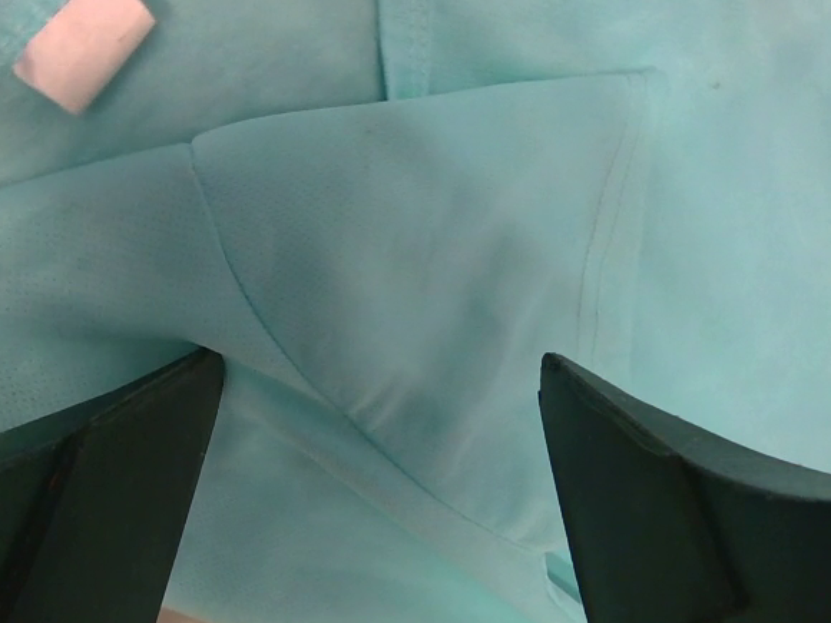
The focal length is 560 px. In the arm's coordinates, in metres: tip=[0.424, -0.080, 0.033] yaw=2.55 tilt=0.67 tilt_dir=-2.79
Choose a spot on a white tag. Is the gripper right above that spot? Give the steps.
White tag: pixel (83, 45)
Where the gripper would land: (361, 348)
Gap right in the picture ≈ -0.058 m
Gap up in the picture ≈ 0.077 m
Picture right, in the arm's axes = (cos(yaw), sin(yaw)) = (cos(2.55), sin(2.55)) = (-0.830, 0.558)
Picture up, in the arm's axes = (-sin(yaw), cos(yaw)) = (-0.558, -0.830)
Move = gap right * picture right + gap up * picture up = -0.058 * (-0.830, 0.558) + 0.077 * (-0.558, -0.830) = (0.005, -0.096) m
Target = tip + move = (0.424, -0.080) + (0.005, -0.096) = (0.429, -0.176) m
Length of the move = sqrt(0.005^2 + (-0.096)^2) = 0.096 m
Lined up (within 0.02 m)? 0.096 >= 0.02, so no
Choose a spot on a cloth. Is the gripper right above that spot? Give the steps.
Cloth: pixel (599, 174)
Where the gripper would land: (361, 348)
Gap right in the picture ≈ 0.084 m
Gap up in the picture ≈ 0.045 m
Picture right, in the arm's axes = (cos(yaw), sin(yaw)) = (cos(2.55), sin(2.55)) = (-0.830, 0.558)
Picture up, in the arm's axes = (-sin(yaw), cos(yaw)) = (-0.558, -0.830)
Move = gap right * picture right + gap up * picture up = 0.084 * (-0.830, 0.558) + 0.045 * (-0.558, -0.830) = (-0.095, 0.010) m
Target = tip + move = (0.424, -0.080) + (-0.095, 0.010) = (0.329, -0.070) m
Length of the move = sqrt((-0.095)^2 + 0.010^2) = 0.096 m
Lined up (within 0.02 m)? 0.096 >= 0.02, so no
